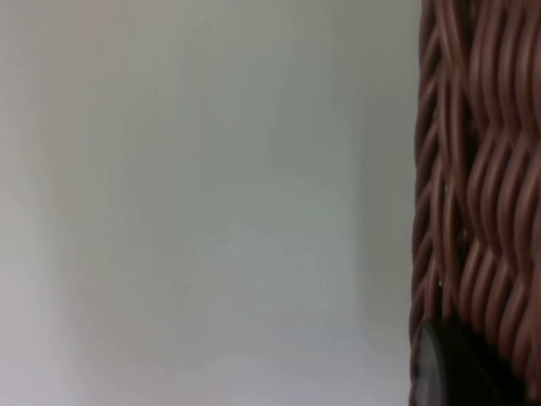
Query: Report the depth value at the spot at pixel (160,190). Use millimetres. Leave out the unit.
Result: 228
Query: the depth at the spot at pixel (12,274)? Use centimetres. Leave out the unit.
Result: 21.0
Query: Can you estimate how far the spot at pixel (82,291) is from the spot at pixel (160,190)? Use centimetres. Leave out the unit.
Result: 5.4
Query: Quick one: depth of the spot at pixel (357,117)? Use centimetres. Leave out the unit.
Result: 26.3
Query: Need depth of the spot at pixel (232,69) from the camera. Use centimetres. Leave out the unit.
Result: 23.3
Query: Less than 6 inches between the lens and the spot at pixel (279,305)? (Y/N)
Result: N
